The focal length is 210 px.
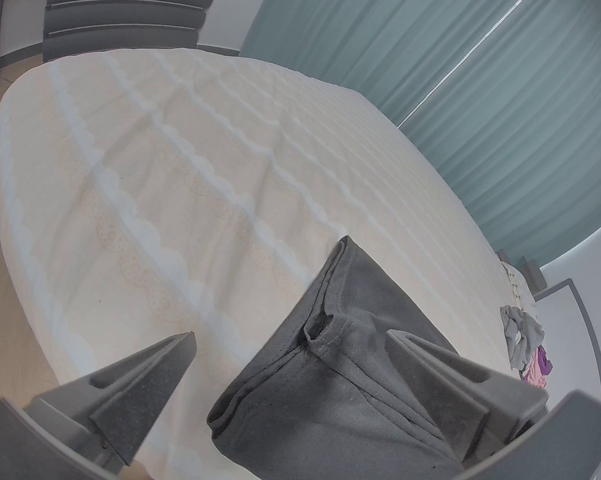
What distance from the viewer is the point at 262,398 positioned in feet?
0.344

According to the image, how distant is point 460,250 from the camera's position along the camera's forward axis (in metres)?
0.505

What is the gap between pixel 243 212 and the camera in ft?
0.553

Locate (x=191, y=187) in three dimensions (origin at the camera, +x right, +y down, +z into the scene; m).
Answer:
(-0.089, -0.043, 0.154)

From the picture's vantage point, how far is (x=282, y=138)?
270 mm

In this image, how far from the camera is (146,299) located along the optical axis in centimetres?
10.0

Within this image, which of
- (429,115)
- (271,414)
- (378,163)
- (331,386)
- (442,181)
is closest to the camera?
(271,414)

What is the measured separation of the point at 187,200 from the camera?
0.480 ft

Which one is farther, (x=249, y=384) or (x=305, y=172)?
(x=305, y=172)

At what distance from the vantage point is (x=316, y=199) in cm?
23.8

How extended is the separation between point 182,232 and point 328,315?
126 millimetres

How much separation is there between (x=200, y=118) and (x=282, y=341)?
0.246 metres

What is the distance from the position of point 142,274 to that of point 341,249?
175 mm

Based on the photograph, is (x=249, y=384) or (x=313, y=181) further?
(x=313, y=181)

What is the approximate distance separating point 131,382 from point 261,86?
46.2 centimetres

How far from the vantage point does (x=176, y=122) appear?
179 mm

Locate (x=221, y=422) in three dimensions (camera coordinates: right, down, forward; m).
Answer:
(-0.041, 0.099, 0.085)

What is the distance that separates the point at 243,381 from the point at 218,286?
6.2 cm

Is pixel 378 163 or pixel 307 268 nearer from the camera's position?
pixel 307 268

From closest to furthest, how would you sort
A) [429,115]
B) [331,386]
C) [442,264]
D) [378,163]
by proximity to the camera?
[331,386], [442,264], [378,163], [429,115]

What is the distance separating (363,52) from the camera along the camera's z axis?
1160 mm

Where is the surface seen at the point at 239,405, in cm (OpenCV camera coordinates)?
(-3.4, 9.5, 9.7)

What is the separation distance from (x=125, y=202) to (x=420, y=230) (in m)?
0.456
